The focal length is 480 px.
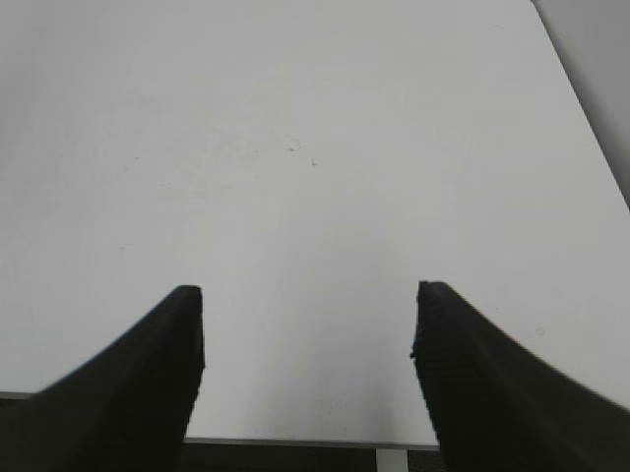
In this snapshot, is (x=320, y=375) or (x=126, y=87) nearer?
(x=320, y=375)

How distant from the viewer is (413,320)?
1.224 ft

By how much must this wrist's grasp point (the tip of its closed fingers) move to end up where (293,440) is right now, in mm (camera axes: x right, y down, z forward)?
(-14, 119, 196)

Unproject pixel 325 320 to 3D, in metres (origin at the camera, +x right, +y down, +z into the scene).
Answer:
(0.006, 0.078, 0.368)

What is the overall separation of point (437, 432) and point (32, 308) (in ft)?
1.124

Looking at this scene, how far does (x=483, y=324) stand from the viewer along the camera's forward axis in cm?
9.6

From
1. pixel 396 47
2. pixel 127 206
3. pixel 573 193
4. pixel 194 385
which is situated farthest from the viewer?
pixel 396 47

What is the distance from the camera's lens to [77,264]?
381 millimetres

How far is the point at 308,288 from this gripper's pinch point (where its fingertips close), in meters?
0.264

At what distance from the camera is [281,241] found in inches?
16.08

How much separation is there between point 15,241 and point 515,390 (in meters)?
0.415

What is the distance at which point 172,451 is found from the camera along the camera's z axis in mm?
98

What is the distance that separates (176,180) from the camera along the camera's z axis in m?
0.439

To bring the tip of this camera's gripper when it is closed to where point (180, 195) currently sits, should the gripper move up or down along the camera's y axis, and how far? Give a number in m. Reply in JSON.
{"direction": "up", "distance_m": 0.046}

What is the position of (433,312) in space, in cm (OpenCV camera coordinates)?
(2.5, 2.1, 10.5)

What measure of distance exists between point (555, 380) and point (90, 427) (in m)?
0.069

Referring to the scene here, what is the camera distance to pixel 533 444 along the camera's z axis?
0.064 metres

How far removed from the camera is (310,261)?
399 mm

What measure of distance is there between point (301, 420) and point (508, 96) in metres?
0.417

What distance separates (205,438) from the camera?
0.314 meters

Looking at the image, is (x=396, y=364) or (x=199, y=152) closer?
(x=396, y=364)

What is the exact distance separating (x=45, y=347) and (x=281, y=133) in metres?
0.275

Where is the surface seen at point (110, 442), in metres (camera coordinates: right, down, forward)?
(-0.029, 0.031, 0.068)

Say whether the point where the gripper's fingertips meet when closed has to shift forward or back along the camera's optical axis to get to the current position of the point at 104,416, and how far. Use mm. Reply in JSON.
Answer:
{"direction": "back", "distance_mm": 53}

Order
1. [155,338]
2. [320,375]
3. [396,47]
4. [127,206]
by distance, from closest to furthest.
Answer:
[155,338] → [320,375] → [127,206] → [396,47]

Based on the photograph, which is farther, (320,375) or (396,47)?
(396,47)

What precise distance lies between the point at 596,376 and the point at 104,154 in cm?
44.8
